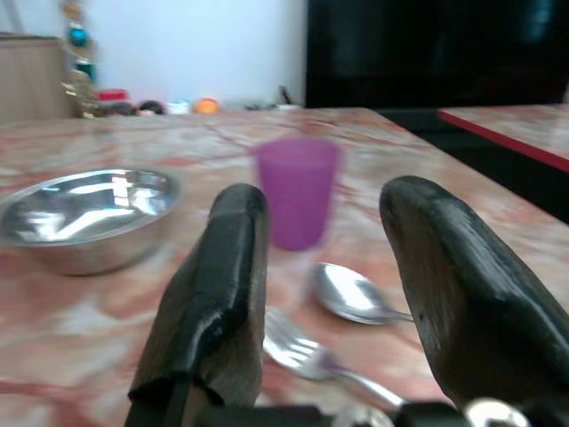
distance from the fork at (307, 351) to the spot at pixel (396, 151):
18.3 inches.
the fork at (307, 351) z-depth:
8.1 inches.
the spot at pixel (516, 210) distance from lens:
15.4 inches.
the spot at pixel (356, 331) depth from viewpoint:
8.8 inches.
